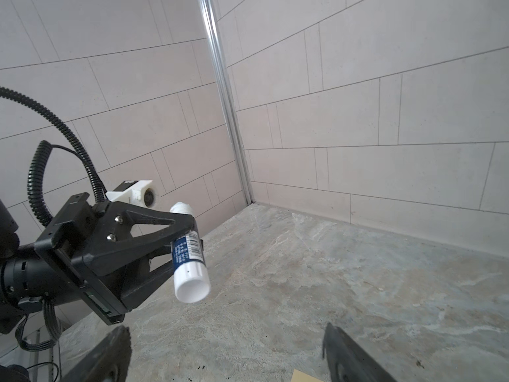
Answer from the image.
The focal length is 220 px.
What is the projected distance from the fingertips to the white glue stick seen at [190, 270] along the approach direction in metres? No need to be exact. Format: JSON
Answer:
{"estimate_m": 0.06}
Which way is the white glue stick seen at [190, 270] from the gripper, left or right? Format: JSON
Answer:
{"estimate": "left"}
